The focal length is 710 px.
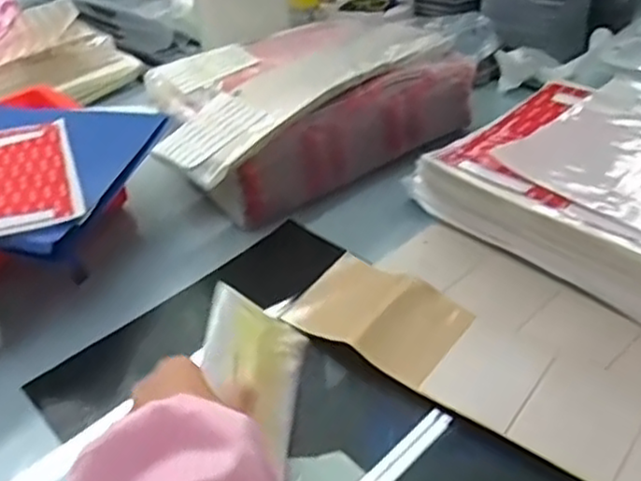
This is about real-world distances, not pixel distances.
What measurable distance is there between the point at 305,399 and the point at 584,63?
1.880 ft

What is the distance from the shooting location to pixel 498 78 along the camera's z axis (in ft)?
2.922

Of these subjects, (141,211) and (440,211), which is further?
(141,211)

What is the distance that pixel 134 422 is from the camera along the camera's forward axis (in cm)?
35.9

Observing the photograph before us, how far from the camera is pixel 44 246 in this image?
54.6 cm

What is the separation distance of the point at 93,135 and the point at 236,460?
448mm

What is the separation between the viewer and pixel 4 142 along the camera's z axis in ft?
2.269

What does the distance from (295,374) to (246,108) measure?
28.0 centimetres

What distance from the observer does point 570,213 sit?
0.570 m

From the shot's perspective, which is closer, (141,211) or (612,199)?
(612,199)

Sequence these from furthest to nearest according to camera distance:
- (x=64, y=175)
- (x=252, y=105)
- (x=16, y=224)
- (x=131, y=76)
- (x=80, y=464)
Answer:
(x=131, y=76)
(x=252, y=105)
(x=64, y=175)
(x=16, y=224)
(x=80, y=464)

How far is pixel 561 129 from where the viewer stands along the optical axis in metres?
0.671

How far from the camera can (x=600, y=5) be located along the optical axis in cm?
95.4

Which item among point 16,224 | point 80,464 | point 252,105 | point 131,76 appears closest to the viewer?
point 80,464

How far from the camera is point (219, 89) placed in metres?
0.737

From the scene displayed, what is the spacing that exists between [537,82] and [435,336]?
462 millimetres

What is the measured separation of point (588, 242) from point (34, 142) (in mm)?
517

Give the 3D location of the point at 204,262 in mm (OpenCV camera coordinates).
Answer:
(-110, 20, 665)

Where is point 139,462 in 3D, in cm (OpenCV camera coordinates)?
(-8.8, 10.7, 34.7)

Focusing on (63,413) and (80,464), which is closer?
(80,464)

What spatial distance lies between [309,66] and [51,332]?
1.213 feet

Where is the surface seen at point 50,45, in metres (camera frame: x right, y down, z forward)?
(-0.363, -0.262, 0.918)

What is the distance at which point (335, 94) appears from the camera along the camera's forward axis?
2.272ft
